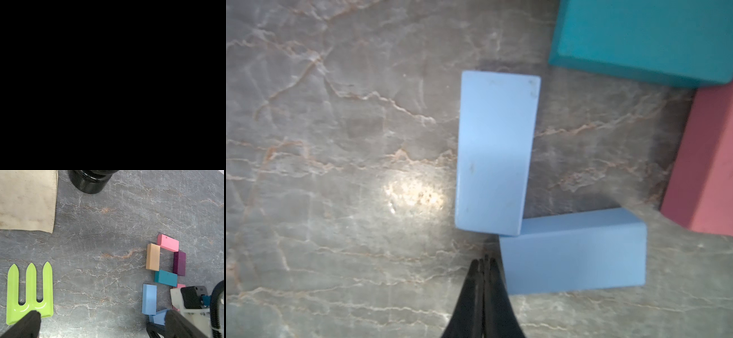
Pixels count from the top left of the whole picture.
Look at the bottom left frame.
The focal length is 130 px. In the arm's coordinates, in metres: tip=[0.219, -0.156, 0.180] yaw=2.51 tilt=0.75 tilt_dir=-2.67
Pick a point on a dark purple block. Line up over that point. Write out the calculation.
Dark purple block: pixel (179, 263)
Spot straight below the gripper: (64, 288)
Gap right in the picture: about 0.291 m
Gap up in the picture: about 0.046 m
Picture right, in the arm's axes = (cos(yaw), sin(yaw)) = (cos(2.51), sin(2.51)) = (-0.807, 0.590)
Picture up, in the arm's axes = (-sin(yaw), cos(yaw)) = (-0.590, -0.807)
Move = gap right * picture right + gap up * picture up = 0.291 * (-0.807, 0.590) + 0.046 * (-0.590, -0.807) = (-0.262, 0.135) m
Target = tip + move = (0.219, -0.156) + (-0.262, 0.135) = (-0.043, -0.021) m
Length of the move = sqrt((-0.262)^2 + 0.135^2) = 0.295 m
Already lined up (within 0.02 m)? 0.295 >= 0.02, so no
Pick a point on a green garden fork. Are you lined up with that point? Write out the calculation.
Green garden fork: pixel (29, 293)
Spot straight below the gripper: (64, 288)
Gap right in the picture: about -0.058 m
Gap up in the picture: about -0.005 m
Picture right, in the arm's axes = (cos(yaw), sin(yaw)) = (cos(2.51), sin(2.51)) = (-0.807, 0.590)
Picture up, in the arm's axes = (-sin(yaw), cos(yaw)) = (-0.590, -0.807)
Move = gap right * picture right + gap up * picture up = -0.058 * (-0.807, 0.590) + (-0.005) * (-0.590, -0.807) = (0.050, -0.030) m
Target = tip + move = (0.219, -0.156) + (0.050, -0.030) = (0.269, -0.186) m
Length of the move = sqrt(0.050^2 + (-0.030)^2) = 0.058 m
Lined up (within 0.02 m)? 0.058 >= 0.02, so no
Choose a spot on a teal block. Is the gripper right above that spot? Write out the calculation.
Teal block: pixel (166, 278)
Spot straight below the gripper: (64, 288)
Gap right in the picture: about 0.239 m
Gap up in the picture: about 0.012 m
Picture right, in the arm's axes = (cos(yaw), sin(yaw)) = (cos(2.51), sin(2.51)) = (-0.807, 0.590)
Picture up, in the arm's axes = (-sin(yaw), cos(yaw)) = (-0.590, -0.807)
Move = gap right * picture right + gap up * picture up = 0.239 * (-0.807, 0.590) + 0.012 * (-0.590, -0.807) = (-0.200, 0.131) m
Target = tip + move = (0.219, -0.156) + (-0.200, 0.131) = (0.019, -0.025) m
Length of the move = sqrt((-0.200)^2 + 0.131^2) = 0.239 m
Lined up (within 0.02 m)? 0.239 >= 0.02, so no
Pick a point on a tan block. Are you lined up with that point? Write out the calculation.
Tan block: pixel (153, 256)
Spot straight below the gripper: (64, 288)
Gap right in the picture: about 0.203 m
Gap up in the picture: about 0.060 m
Picture right, in the arm's axes = (cos(yaw), sin(yaw)) = (cos(2.51), sin(2.51)) = (-0.807, 0.590)
Picture up, in the arm's axes = (-sin(yaw), cos(yaw)) = (-0.590, -0.807)
Move = gap right * picture right + gap up * picture up = 0.203 * (-0.807, 0.590) + 0.060 * (-0.590, -0.807) = (-0.199, 0.071) m
Target = tip + move = (0.219, -0.156) + (-0.199, 0.071) = (0.020, -0.085) m
Length of the move = sqrt((-0.199)^2 + 0.071^2) = 0.211 m
Lined up (within 0.02 m)? 0.211 >= 0.02, so no
